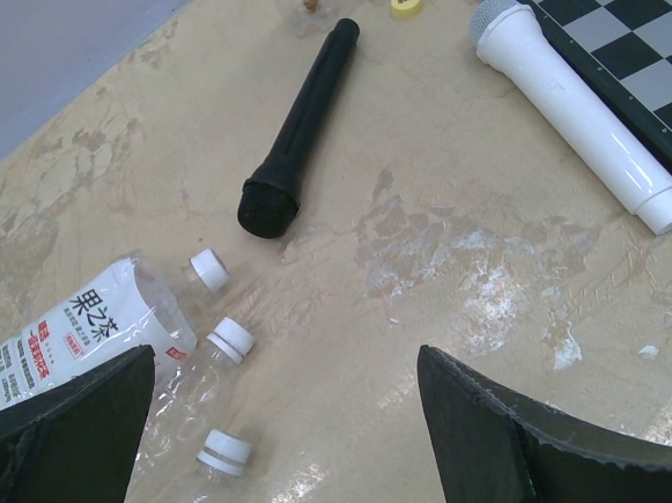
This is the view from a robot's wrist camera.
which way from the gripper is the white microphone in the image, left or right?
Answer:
right
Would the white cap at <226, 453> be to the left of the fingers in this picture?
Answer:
Yes
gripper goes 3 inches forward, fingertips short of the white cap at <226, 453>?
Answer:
No
